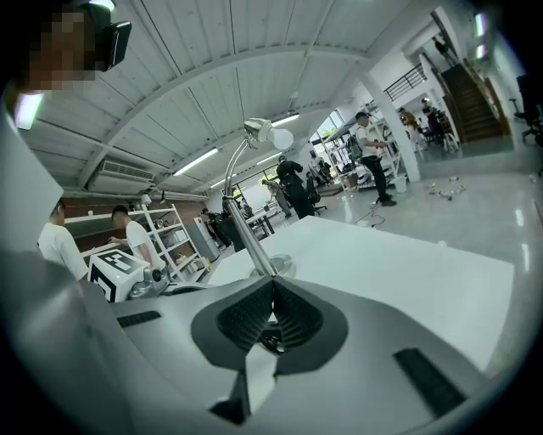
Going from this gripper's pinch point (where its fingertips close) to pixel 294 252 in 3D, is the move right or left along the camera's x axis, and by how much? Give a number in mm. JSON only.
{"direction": "right", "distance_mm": 80}

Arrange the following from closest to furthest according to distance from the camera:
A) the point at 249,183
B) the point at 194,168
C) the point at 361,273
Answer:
the point at 361,273 → the point at 194,168 → the point at 249,183

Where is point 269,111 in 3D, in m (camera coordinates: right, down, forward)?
(-0.084, -2.488, 2.604)

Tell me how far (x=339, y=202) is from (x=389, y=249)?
3438 mm

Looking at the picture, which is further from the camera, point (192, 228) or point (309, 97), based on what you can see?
point (192, 228)

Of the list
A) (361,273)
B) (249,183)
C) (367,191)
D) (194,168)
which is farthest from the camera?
(249,183)

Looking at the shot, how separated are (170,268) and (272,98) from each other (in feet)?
13.281

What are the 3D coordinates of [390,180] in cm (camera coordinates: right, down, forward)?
(248.3, -72.6, 209.1)

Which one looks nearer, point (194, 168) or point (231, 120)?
point (231, 120)

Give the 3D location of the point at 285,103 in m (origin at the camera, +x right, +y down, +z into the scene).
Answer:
(0.300, -2.652, 2.471)

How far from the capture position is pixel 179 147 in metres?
2.277

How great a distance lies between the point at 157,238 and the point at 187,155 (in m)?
2.112

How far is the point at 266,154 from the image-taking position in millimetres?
4393

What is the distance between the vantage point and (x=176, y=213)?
9.447 feet

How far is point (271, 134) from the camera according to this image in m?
0.272

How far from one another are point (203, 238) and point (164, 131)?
10.436 ft

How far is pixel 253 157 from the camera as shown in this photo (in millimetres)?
4323

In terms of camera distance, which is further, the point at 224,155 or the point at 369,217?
the point at 224,155

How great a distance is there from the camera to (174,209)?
2.827 m

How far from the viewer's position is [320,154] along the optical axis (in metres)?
4.600

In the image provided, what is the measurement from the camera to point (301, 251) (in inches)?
15.89

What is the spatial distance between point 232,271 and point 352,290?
46.1cm

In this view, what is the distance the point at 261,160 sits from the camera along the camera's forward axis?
4.394 meters

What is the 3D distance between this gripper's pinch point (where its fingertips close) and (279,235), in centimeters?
56.3

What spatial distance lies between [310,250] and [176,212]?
3.624 metres

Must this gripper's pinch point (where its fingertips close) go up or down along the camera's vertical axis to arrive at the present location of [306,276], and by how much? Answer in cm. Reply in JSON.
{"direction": "down", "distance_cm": 9.2}

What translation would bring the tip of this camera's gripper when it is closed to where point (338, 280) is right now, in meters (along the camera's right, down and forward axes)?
(0.136, 0.077, 0.115)
